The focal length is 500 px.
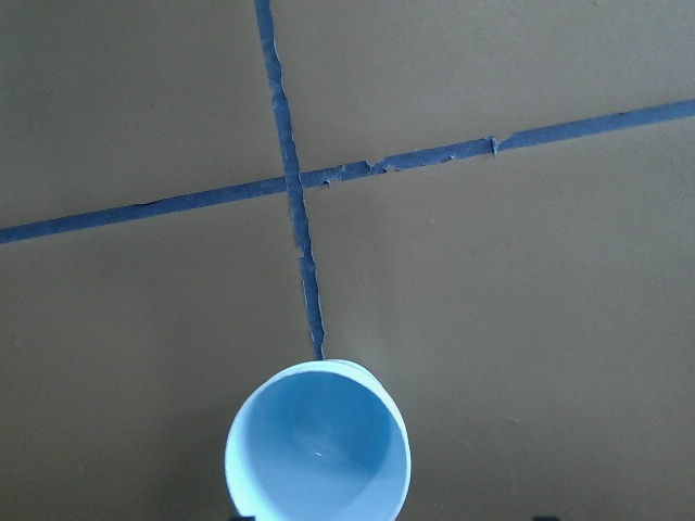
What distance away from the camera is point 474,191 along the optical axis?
1.008 feet

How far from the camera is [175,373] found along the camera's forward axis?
0.317 metres

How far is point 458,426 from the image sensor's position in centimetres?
30.0

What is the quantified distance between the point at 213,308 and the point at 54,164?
14.5 centimetres

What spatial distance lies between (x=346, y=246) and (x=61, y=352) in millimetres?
197

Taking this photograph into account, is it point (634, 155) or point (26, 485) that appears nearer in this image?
point (634, 155)

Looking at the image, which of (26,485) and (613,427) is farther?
(26,485)

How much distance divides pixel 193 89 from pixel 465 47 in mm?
175

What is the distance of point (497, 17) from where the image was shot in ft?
1.023

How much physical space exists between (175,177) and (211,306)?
0.087m

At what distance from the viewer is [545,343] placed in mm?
299

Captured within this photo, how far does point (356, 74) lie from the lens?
12.50 inches

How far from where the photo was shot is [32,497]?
0.320 m

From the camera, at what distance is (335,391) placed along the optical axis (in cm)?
30.1

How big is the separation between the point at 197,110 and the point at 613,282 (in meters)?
0.279

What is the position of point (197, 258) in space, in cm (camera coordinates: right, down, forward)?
(-9.7, 0.0, 32.0)

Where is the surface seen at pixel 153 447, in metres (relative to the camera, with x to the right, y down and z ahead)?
(-0.123, 0.119, 0.315)

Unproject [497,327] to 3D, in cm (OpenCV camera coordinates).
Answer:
(8.9, 4.1, 30.2)

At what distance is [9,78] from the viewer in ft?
1.109

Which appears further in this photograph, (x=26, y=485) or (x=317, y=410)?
(x=26, y=485)

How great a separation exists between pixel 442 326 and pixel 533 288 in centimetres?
5.9
